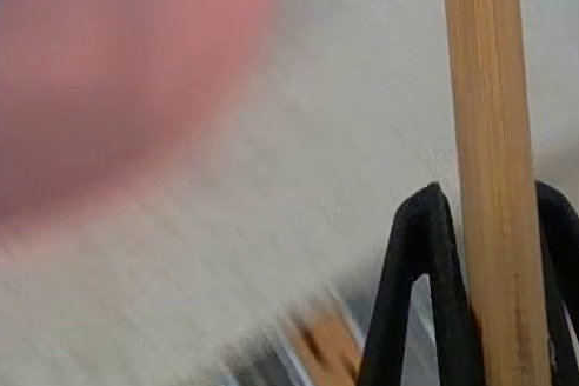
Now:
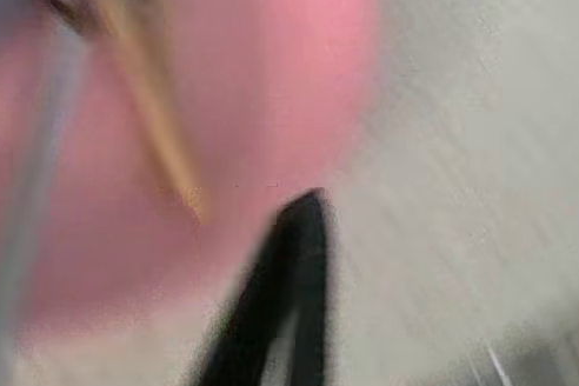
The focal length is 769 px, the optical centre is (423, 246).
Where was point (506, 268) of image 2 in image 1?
[418, 159]
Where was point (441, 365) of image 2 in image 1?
[363, 250]
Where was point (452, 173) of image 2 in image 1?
[362, 71]
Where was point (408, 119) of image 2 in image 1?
[316, 20]
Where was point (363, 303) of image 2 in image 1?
[285, 197]
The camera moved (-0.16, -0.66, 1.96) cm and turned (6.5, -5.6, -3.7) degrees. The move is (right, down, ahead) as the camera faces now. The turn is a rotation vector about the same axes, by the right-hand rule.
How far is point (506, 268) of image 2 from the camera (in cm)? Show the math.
Same point in image 1: (418, 159)
Lens distortion: small
Corrected for the turn = (418, 159) rotated by (-6.5, 5.6, 3.7) degrees = (496, 249)
Parallax in y = 249 - 268 = -19 px
Pixels from centre = 249 - 246 = 3 px
Depth = (focal length * move down - pixels from centre * move ahead) / parallax = (769 * (-0.66) - 3 * 1.96) / (-19) = (-507.54 - 5.88) / (-19) = -513.42 / (-19) = 27.0 cm
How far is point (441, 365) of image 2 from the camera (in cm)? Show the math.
Same point in image 1: (363, 250)
Lens distortion: small
Corrected for the turn = (363, 250) rotated by (-6.5, 5.6, 3.7) degrees = (435, 336)
Parallax in y = 336 - 365 = -29 px
Pixels from centre = 336 - 246 = 90 px
Depth = (focal length * move down - pixels from centre * move ahead) / parallax = (769 * (-0.66) - 90 * 1.96) / (-29) = (-507.54 - 176.4) / (-29) = -683.94 / (-29) = 23.6 cm
